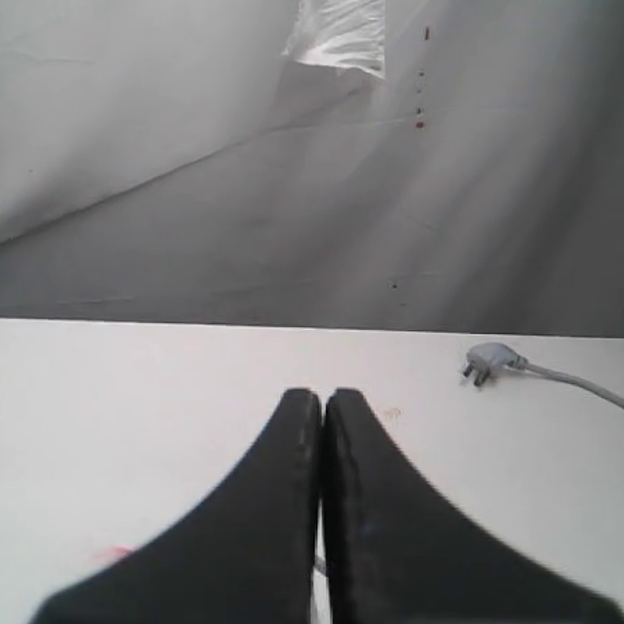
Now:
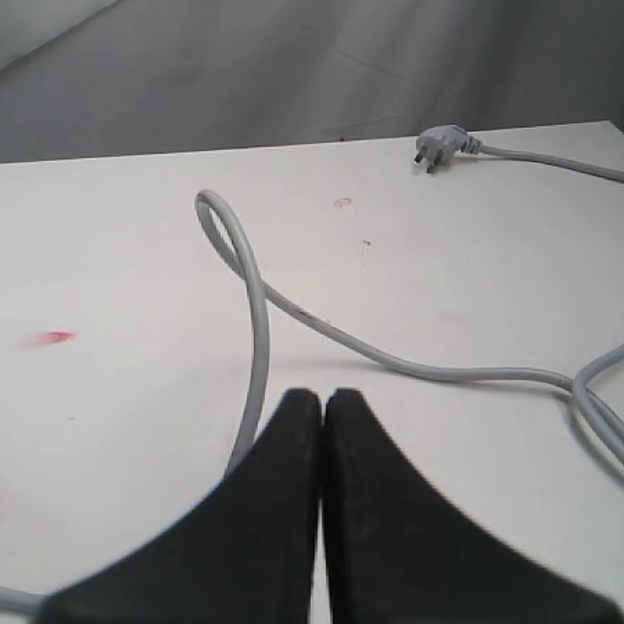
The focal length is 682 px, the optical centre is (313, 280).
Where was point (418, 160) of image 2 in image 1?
[466, 373]
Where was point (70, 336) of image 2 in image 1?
hidden
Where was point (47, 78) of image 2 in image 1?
[130, 215]
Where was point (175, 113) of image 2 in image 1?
[242, 251]
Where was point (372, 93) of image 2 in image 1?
[427, 250]
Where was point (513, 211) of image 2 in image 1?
[553, 451]
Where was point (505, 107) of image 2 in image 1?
[555, 274]
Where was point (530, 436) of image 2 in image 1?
out of view
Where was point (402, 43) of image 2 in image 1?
[461, 211]
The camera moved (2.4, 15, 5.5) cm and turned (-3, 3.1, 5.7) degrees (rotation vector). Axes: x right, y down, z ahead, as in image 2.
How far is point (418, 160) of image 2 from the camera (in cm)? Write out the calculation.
Match in image 1: (466, 373)
Lens distortion: small
Corrected for the turn = (466, 373) rotated by (3, -3.1, -5.7) degrees = (434, 323)
Parallax in y = 323 − 160 = 163 px
Pixels from centre = 323 − 280 = 43 px
Depth = (focal length × move down − pixels from centre × move ahead) ÷ parallax = (682 × 15 − 43 × 5.5) ÷ 163 = (10230 − 236.5) ÷ 163 = 9993.5 ÷ 163 = 61.3 cm
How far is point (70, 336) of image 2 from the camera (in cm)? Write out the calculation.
Match in image 1: hidden, so can't triangulate
Depth by eye ≈ 44.3 cm
